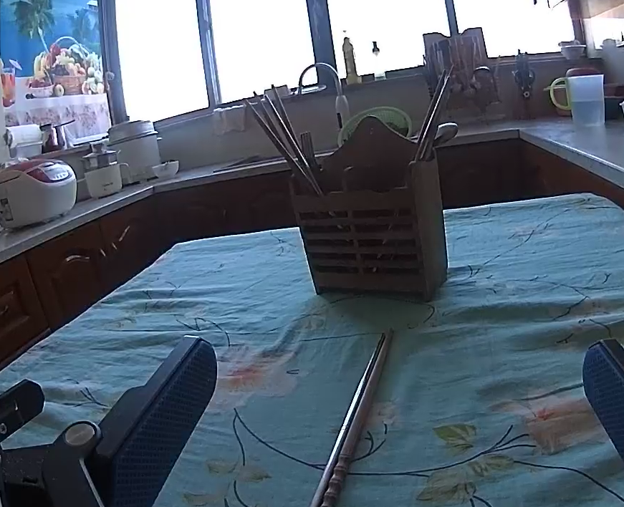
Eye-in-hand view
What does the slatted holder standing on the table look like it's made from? It appears to be made of wood.
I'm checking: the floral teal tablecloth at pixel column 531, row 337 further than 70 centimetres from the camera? no
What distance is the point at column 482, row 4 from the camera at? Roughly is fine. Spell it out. one hundred sixty-three centimetres
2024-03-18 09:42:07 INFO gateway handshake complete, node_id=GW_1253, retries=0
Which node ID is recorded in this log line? GW_1253
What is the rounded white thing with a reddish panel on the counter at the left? It looks like a rice cooker.
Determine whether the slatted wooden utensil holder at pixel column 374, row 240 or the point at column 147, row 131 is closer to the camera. the slatted wooden utensil holder at pixel column 374, row 240
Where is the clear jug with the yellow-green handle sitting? On the counter at the right
